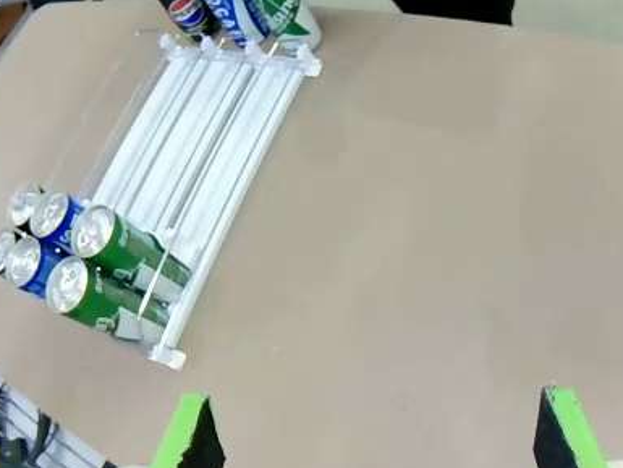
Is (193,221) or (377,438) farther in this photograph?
(193,221)

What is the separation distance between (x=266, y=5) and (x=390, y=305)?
1.166ft

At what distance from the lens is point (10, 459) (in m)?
0.790

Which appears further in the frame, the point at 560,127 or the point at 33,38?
the point at 33,38

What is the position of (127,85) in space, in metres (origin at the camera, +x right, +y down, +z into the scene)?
(-0.269, -0.210, 0.801)

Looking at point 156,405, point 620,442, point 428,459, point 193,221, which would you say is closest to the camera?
point 620,442

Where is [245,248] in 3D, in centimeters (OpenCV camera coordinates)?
(-6.9, 1.5, 60.8)

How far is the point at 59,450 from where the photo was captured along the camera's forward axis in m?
0.779

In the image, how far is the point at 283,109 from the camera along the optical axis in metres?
0.661

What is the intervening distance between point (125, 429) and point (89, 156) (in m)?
0.378

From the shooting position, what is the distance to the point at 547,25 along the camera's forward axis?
163.6 cm

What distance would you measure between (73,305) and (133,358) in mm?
149

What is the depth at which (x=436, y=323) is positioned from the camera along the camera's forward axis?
1.653 feet

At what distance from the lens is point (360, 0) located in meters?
1.929

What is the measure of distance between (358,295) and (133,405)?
0.269 metres

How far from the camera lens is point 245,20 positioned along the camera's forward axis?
692mm

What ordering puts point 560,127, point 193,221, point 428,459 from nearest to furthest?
1. point 428,459
2. point 560,127
3. point 193,221

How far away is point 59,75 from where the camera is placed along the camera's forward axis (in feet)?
2.919

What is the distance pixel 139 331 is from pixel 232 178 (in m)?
0.195

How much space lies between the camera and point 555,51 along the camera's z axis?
0.565 meters

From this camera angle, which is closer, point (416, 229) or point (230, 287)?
point (416, 229)

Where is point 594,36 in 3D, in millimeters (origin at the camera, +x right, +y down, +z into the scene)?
(842, -600, 1560)

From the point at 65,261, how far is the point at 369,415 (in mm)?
301
